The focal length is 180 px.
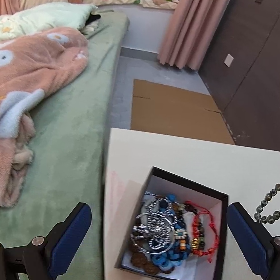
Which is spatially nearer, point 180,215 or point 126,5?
point 180,215

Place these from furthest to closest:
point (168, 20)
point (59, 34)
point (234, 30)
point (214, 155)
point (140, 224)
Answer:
point (168, 20), point (234, 30), point (59, 34), point (214, 155), point (140, 224)

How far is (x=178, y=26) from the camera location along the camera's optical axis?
1214mm

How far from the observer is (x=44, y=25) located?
1.615 feet

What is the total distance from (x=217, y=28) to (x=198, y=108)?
0.89 meters

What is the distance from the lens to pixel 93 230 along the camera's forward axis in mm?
197

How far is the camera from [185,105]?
3.972ft

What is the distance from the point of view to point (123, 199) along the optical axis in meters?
0.22

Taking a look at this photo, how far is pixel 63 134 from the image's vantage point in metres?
0.28

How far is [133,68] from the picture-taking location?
4.734 feet

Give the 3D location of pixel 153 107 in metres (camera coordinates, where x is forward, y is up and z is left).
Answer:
(1.115, 0.211, -0.084)

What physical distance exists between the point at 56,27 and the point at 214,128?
3.517ft

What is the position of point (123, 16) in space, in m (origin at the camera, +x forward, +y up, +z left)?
(1.089, 0.942, 0.148)

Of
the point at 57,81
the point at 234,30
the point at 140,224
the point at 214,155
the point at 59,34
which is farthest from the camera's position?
the point at 234,30

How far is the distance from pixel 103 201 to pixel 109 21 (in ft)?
3.41

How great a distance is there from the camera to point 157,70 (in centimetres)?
149.2

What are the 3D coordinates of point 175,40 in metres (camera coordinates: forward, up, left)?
(1.327, 0.870, -0.287)

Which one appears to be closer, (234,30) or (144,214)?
(144,214)

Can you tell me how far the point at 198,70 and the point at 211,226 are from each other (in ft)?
5.85

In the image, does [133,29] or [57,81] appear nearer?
[57,81]

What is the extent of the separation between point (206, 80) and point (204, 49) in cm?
30.0

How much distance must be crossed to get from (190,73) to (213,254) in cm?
174.1

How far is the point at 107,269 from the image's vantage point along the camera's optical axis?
15.7 centimetres
